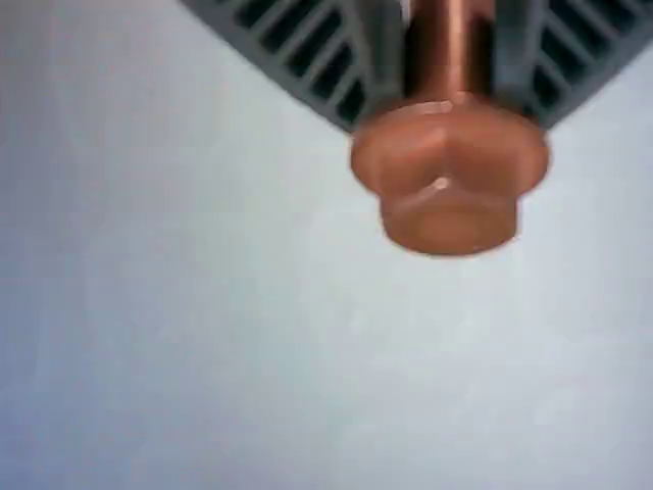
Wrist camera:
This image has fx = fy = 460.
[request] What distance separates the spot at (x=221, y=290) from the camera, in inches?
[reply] approximately 13.4 inches
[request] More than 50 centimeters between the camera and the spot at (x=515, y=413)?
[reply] no
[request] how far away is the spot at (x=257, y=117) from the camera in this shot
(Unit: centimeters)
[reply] approximately 36.4 centimeters
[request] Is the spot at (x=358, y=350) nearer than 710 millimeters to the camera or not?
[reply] yes
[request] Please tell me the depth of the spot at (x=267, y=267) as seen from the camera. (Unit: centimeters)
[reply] approximately 33.9 centimeters
